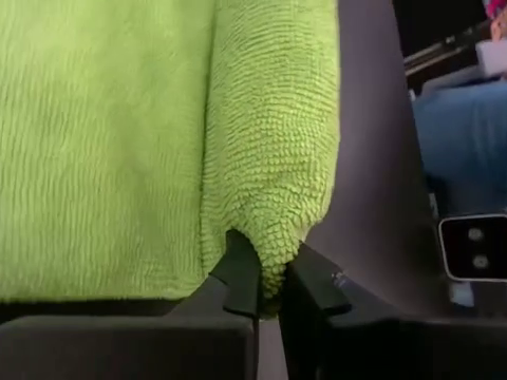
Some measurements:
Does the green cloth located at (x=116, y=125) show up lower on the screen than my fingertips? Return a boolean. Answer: False.
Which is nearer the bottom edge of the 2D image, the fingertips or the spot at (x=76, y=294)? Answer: The spot at (x=76, y=294) is closer to the bottom edge than the fingertips.
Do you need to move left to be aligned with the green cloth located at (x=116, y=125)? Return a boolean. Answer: True
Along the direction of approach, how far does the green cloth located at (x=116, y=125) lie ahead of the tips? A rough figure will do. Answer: Around 3 cm forward.
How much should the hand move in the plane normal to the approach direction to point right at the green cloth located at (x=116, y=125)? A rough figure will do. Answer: Move 5 cm left and 4 cm up.
